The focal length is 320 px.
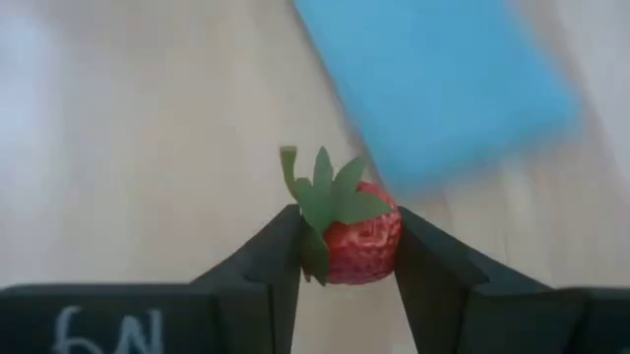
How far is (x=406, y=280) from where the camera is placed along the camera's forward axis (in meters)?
0.087

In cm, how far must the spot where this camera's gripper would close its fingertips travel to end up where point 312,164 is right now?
8.5

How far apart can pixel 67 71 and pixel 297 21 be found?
0.544 feet

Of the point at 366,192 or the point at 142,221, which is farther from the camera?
the point at 142,221

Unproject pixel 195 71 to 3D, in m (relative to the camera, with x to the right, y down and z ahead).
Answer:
(-0.079, -0.070, 0.213)

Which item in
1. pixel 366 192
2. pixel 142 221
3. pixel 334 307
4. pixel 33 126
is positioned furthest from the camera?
pixel 33 126

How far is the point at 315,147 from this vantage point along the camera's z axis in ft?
0.632

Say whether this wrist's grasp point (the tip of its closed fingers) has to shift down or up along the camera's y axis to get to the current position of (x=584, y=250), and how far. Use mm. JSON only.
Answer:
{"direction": "down", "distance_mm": 20}

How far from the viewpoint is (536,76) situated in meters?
0.175

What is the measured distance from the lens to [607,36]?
188 millimetres

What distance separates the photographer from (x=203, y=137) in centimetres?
20.2

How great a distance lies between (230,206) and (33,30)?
8.08 inches

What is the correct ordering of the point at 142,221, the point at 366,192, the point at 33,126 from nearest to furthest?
the point at 366,192
the point at 142,221
the point at 33,126

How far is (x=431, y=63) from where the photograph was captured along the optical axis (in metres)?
0.183

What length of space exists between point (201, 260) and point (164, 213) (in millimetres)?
37

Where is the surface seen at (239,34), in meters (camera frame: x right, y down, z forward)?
(-0.050, -0.095, 0.215)

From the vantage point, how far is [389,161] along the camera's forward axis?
0.165 m

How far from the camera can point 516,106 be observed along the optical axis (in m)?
0.171

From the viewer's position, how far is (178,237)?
189 mm

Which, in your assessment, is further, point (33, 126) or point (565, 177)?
point (33, 126)

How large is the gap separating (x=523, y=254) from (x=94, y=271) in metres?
0.243

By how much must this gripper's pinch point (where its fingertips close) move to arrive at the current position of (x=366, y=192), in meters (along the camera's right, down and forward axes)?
(0.006, -0.013, -0.007)

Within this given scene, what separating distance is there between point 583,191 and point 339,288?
14.2cm

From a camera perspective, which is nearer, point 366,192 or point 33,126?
point 366,192

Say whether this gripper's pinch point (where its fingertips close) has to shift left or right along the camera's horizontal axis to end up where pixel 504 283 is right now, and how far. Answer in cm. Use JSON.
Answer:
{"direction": "right", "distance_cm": 2.6}

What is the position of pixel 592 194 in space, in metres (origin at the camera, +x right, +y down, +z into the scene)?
(0.149, 0.010, 0.171)

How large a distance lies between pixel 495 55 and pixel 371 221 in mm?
148
